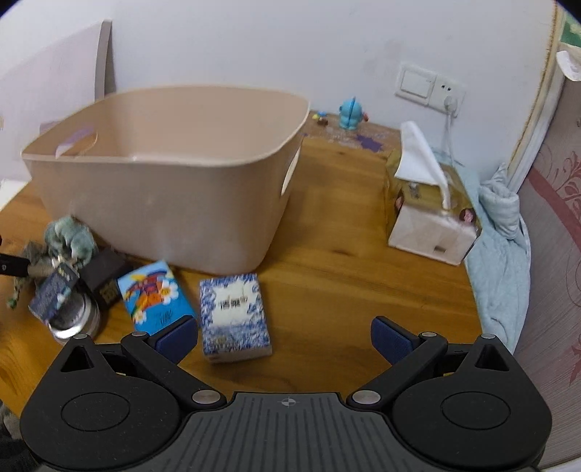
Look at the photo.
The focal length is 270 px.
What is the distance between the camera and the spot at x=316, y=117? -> roughly 51.4 cm
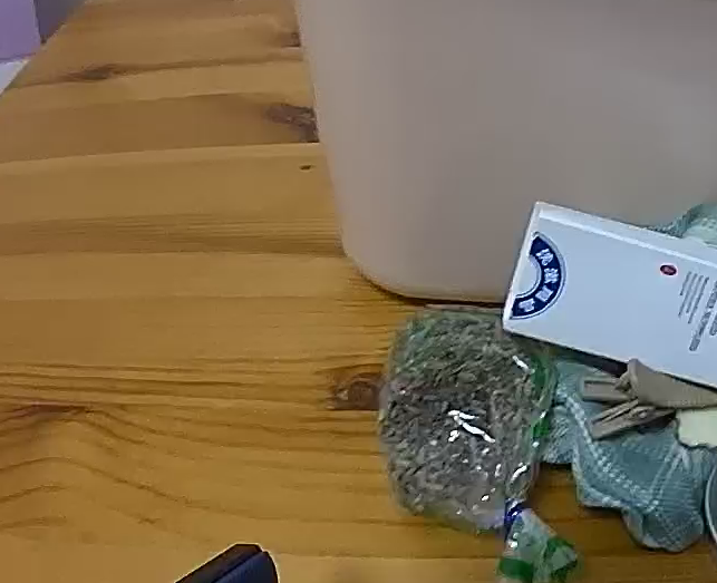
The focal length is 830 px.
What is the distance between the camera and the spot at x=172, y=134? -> roughly 37.8 cm
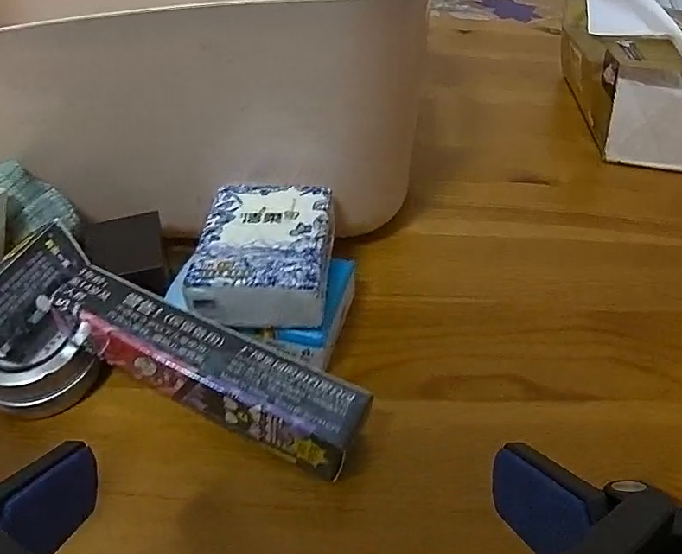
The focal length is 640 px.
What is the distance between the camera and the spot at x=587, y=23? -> roughly 38.6 cm
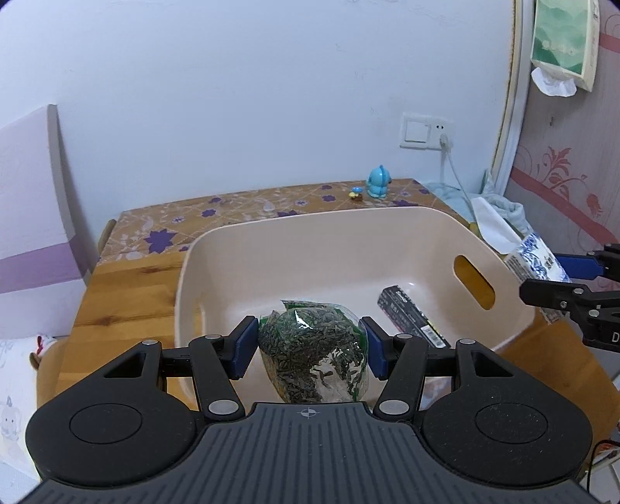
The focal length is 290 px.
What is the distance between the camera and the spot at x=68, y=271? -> roughly 47.4 cm
